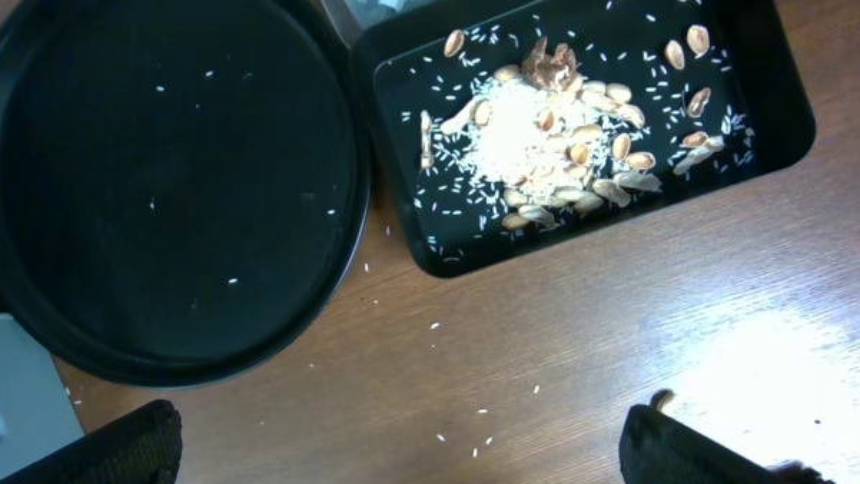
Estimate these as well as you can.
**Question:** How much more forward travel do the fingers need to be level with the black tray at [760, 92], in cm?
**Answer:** 26.5 cm.

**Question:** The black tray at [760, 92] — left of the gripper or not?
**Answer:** No.

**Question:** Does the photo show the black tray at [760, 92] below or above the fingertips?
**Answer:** Above.

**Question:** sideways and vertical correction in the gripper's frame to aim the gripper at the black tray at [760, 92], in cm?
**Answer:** Right by 24.8 cm, then up by 4.3 cm.

